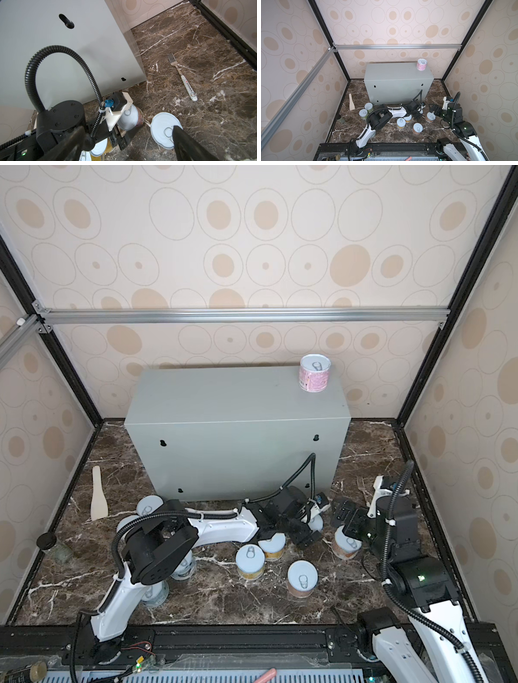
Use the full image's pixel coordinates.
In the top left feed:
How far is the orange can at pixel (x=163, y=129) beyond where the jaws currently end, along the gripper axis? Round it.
Around 0.08 metres to go.
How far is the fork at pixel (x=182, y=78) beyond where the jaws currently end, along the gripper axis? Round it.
Around 0.20 metres to go.
